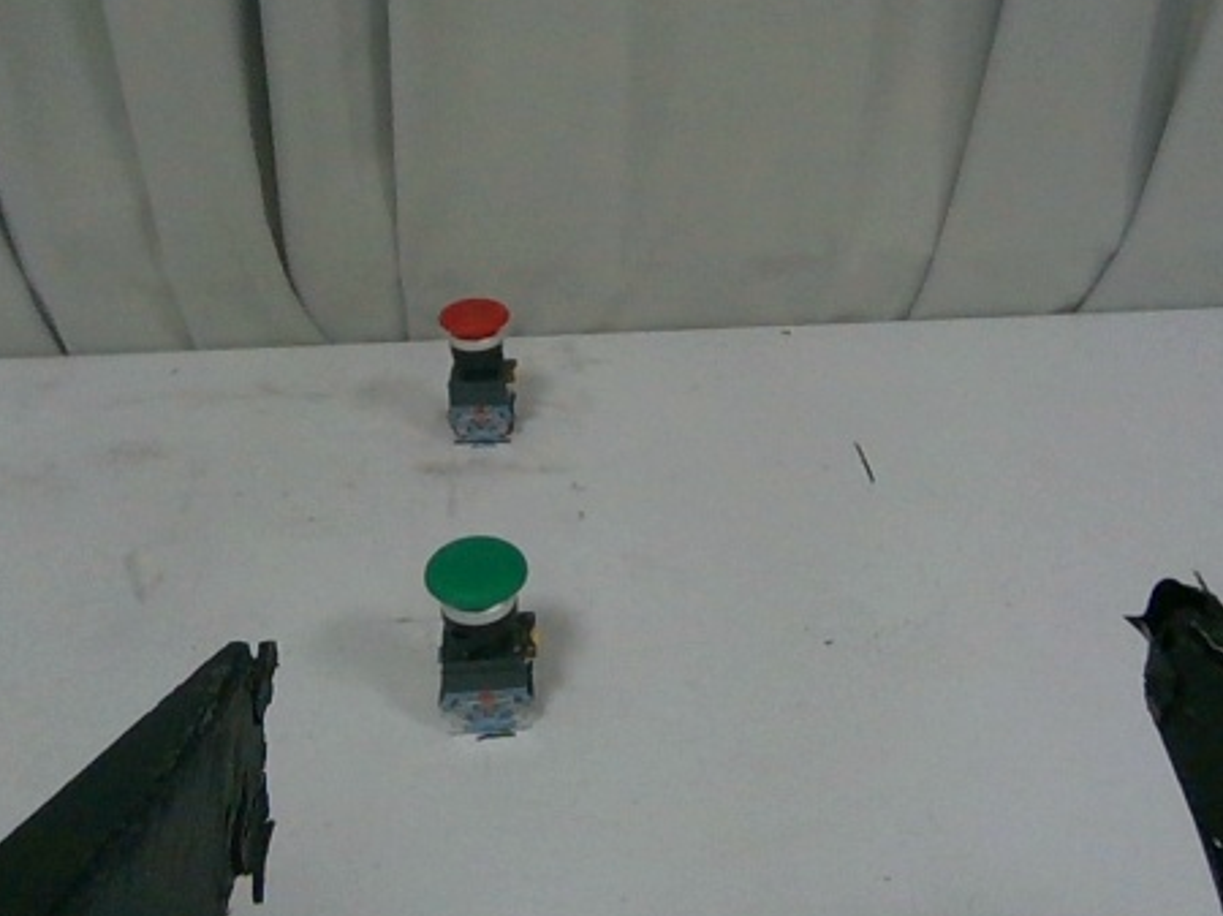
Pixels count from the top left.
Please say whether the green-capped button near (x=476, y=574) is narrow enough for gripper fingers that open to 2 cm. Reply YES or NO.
NO.
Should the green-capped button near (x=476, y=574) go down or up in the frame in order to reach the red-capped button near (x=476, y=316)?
Up.
